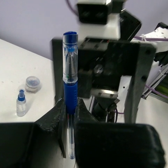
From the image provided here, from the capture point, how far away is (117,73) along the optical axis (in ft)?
0.684

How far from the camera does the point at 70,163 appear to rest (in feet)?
1.462

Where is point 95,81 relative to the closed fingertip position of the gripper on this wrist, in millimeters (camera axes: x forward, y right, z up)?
(78, 30, 23)

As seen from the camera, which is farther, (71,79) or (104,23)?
(104,23)

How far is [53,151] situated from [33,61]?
756 millimetres

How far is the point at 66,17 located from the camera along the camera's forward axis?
0.691 metres

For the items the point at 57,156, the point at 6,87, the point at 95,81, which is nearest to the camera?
the point at 57,156

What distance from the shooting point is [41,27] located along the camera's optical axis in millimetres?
750

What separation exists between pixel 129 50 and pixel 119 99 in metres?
0.381

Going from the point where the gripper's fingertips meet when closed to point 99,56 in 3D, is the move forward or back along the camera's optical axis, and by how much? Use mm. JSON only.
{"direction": "forward", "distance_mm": 53}

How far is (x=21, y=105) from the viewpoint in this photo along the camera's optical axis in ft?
1.499

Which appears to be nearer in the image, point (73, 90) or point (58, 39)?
point (73, 90)

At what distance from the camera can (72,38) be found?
0.272ft

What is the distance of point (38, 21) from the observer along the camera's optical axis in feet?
2.403

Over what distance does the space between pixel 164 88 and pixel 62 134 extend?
10.044 feet

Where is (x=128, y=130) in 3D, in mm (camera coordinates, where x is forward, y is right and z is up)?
(34, 11, -11)

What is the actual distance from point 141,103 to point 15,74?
2.281 feet

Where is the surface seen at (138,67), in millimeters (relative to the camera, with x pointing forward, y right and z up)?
(179, 70, 22)

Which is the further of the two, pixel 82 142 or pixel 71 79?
pixel 71 79

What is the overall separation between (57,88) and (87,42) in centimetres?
8.1

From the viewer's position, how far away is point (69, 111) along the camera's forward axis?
0.389ft

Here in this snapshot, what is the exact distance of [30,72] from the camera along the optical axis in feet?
2.242

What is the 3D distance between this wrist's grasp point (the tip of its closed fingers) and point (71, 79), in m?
0.055

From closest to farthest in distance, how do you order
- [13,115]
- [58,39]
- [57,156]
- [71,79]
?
[57,156]
[71,79]
[58,39]
[13,115]

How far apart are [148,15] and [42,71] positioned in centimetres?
56.0

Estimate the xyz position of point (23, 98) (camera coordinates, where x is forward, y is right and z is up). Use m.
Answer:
(0.443, -0.200, -0.049)

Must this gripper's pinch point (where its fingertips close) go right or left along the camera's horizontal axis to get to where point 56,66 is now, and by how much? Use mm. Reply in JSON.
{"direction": "left", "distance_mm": 26}
